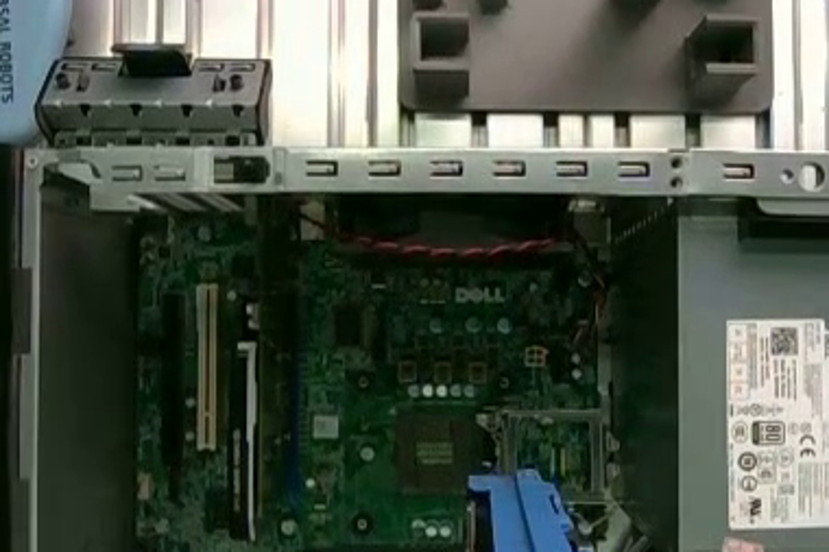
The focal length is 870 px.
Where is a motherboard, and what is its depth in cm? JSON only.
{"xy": [330, 374], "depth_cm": 45.6}
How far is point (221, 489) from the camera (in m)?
0.453
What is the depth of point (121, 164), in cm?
30.3
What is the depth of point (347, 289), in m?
0.458
